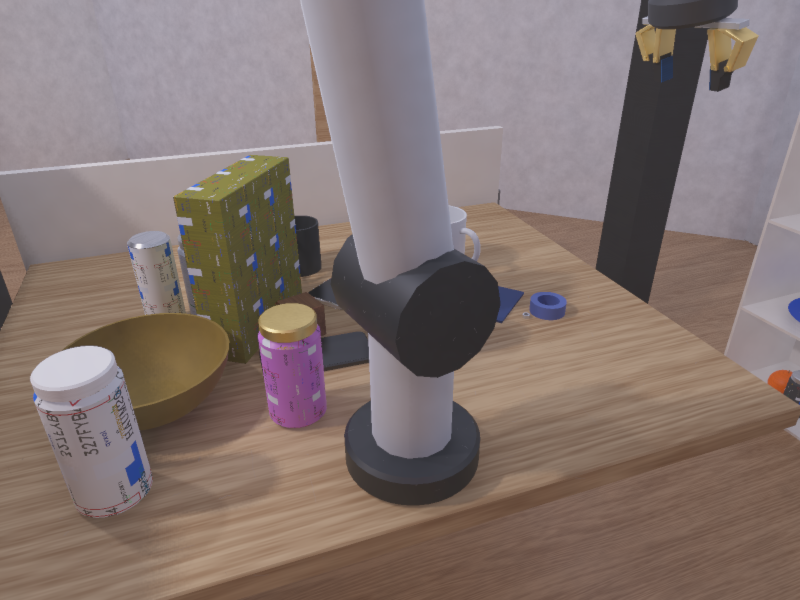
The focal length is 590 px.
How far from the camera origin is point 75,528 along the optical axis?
1.726ft

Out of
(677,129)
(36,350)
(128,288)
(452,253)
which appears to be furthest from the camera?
(677,129)

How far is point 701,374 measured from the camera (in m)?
0.722

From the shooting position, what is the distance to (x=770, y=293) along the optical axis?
163.9cm

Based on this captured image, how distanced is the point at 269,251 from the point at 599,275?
0.535m

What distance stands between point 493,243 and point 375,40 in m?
0.747

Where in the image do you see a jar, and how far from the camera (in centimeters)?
(292, 365), 59.4 centimeters

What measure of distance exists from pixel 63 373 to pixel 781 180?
159.2cm

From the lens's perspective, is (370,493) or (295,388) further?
(295,388)

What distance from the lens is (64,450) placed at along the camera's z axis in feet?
1.611

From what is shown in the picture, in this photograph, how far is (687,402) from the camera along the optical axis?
0.675 metres

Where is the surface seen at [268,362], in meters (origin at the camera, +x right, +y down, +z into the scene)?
(-0.134, 0.064, 0.599)

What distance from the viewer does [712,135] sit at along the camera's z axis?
2.542 meters

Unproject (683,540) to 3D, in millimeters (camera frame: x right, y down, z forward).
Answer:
(610, 518, 1261)

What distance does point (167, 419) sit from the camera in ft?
1.993

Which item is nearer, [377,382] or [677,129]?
[377,382]

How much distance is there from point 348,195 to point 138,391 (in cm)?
41.8

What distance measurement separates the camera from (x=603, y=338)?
795 mm
